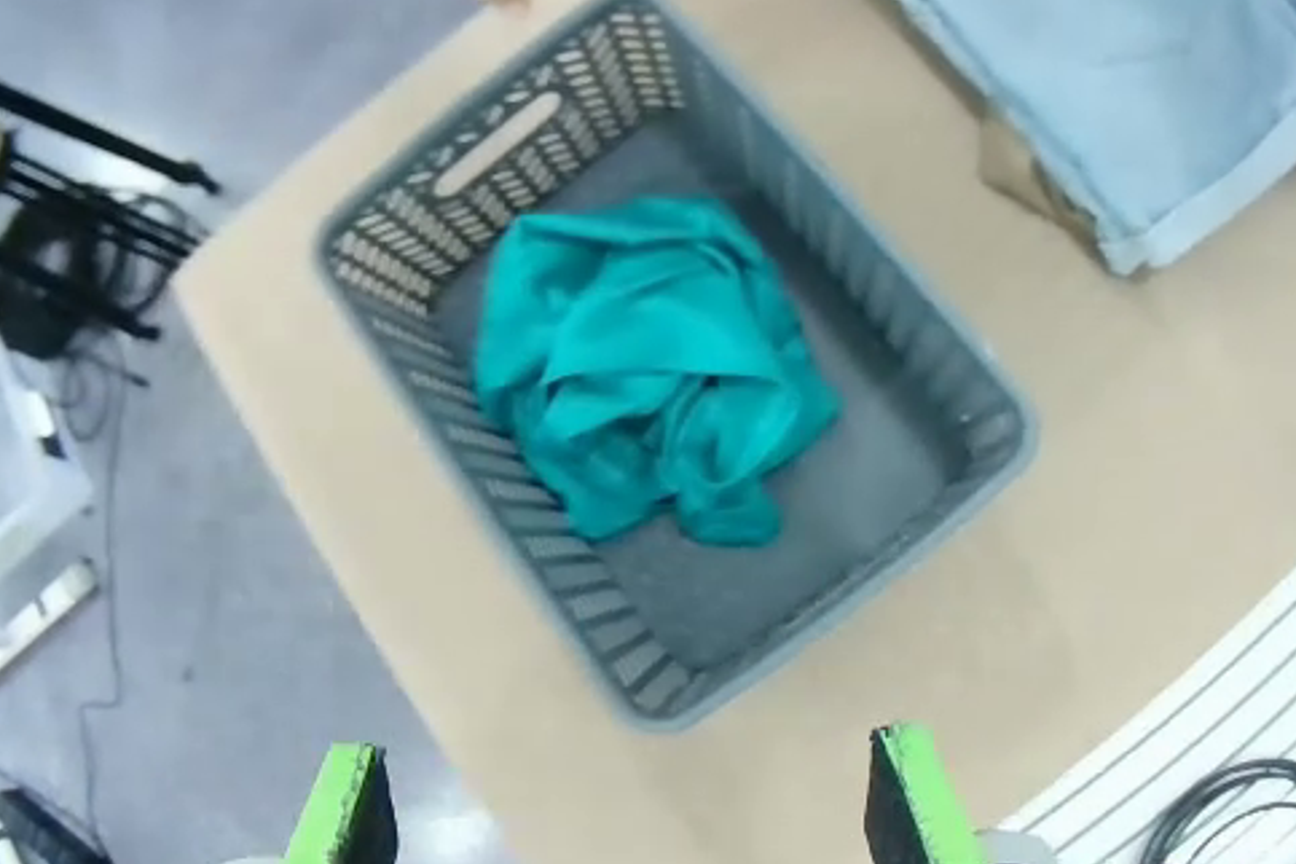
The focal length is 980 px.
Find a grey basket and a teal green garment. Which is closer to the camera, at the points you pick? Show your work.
Grey basket: pixel (623, 103), depth ≈ 53.3 cm
Teal green garment: pixel (648, 371), depth ≈ 46.4 cm
Comparison: 46.4 < 53.3
Closer: teal green garment
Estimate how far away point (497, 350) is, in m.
0.511
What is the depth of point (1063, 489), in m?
0.499
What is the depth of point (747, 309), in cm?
46.6
